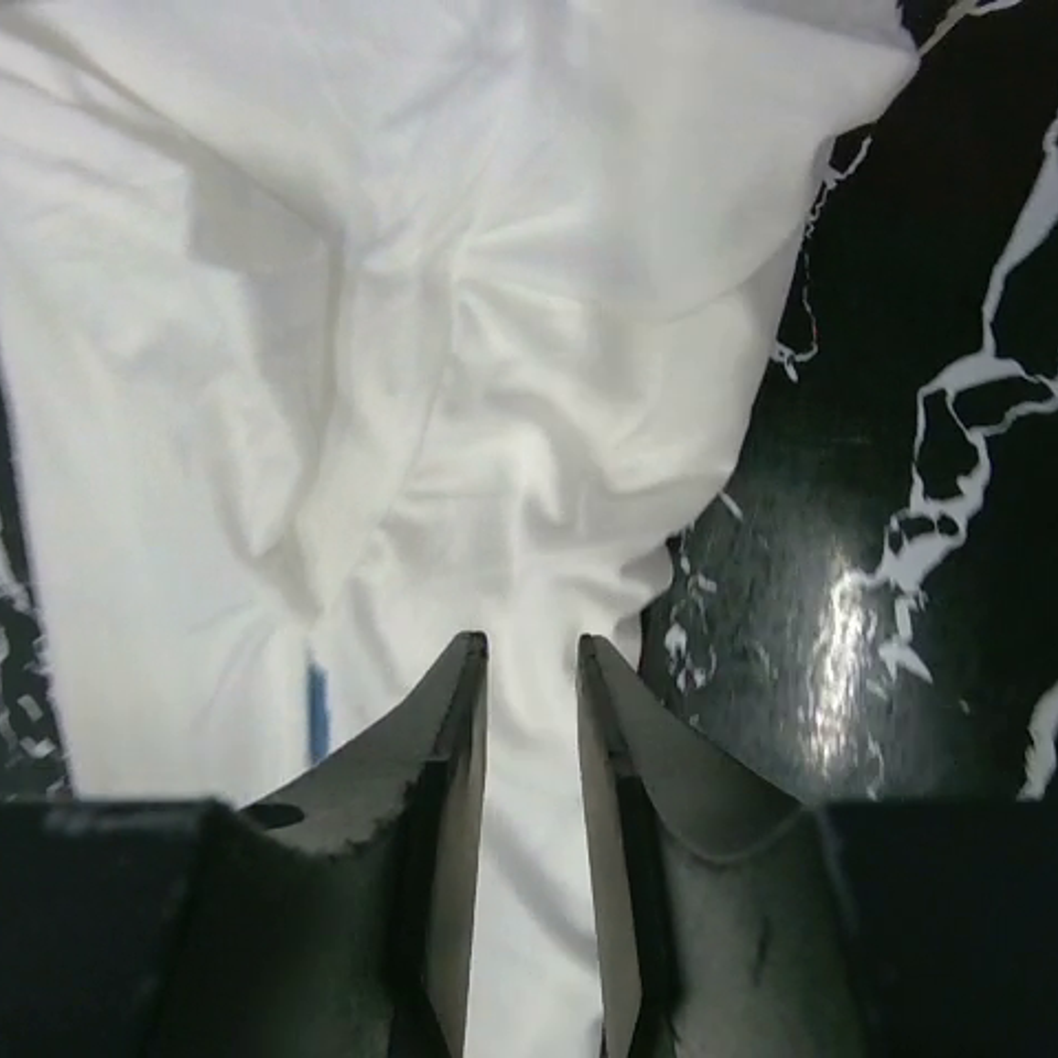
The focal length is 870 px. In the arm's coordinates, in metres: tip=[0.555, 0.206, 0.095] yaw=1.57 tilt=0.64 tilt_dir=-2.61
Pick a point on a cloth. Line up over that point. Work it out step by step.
Cloth: pixel (382, 298)
Going straight down, the gripper lands at: (632, 532)
Offset right in the image ~ -0.066 m
Offset up in the image ~ 0.054 m
Image right, in the arm's axes = (cos(yaw), sin(yaw)) = (cos(1.57), sin(1.57)) = (0.001, 1.000)
Image up, in the arm's axes = (-sin(yaw), cos(yaw)) = (-1.000, 0.001)
Move = offset right * image right + offset up * image up = -0.066 * (0.001, 1.000) + 0.054 * (-1.000, 0.001) = (-0.054, -0.066) m
Goal = tip + move = (0.555, 0.206) + (-0.054, -0.066) = (0.501, 0.140) m
Distance to move = sqrt((-0.054)**2 + (-0.066)**2) = 0.085 m
Lined up to begin with (within 0.02 m)? 0.085 >= 0.02, so no
